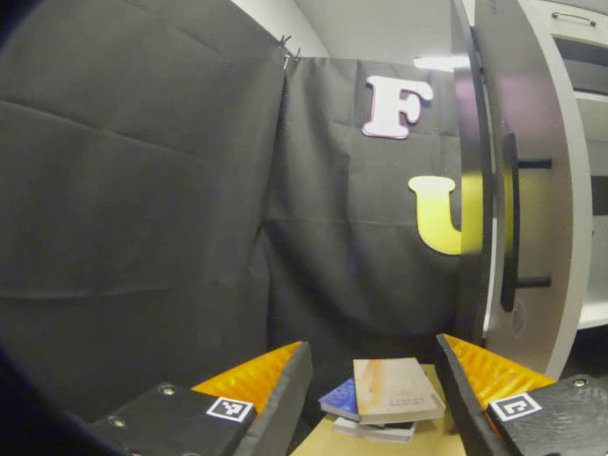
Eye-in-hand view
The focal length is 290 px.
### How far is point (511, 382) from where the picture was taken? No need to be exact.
7 cm

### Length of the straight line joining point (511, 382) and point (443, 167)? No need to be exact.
100 cm

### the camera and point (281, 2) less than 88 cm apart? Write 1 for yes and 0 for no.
0

